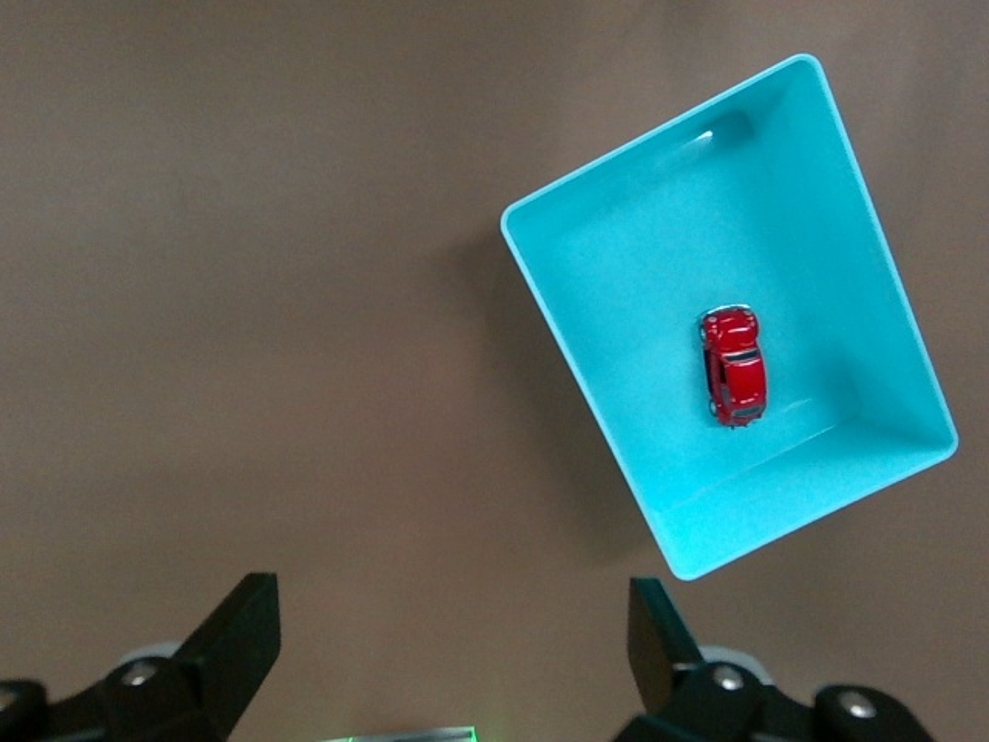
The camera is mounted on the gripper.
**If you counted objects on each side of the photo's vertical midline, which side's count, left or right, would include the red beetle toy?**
right

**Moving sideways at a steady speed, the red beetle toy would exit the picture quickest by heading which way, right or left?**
right

